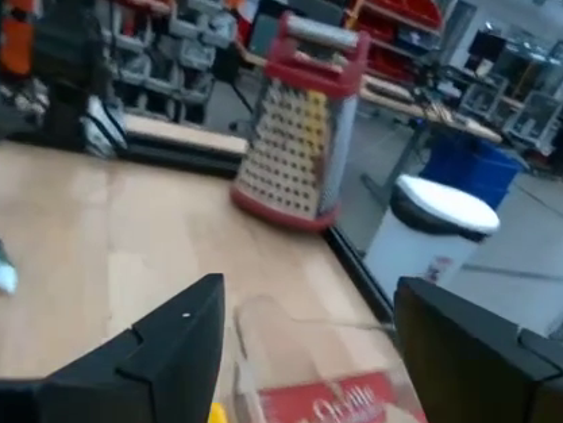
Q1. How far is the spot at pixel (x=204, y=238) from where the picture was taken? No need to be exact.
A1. Depth: 0.53 m.

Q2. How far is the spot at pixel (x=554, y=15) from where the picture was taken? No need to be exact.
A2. Depth: 5.05 m.

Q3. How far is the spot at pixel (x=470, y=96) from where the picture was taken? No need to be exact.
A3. Depth: 5.42 m.

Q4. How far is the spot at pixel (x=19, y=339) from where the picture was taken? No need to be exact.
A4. Depth: 0.32 m.

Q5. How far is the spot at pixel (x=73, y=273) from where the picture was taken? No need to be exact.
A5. Depth: 0.40 m.

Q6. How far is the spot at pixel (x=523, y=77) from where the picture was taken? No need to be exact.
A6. Depth: 5.24 m.

